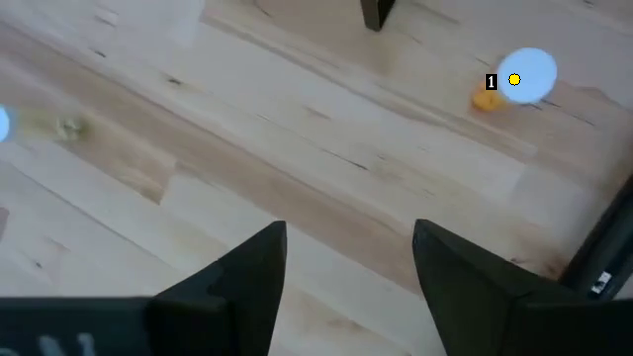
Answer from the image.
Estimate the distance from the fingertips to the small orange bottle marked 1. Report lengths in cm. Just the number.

11.8

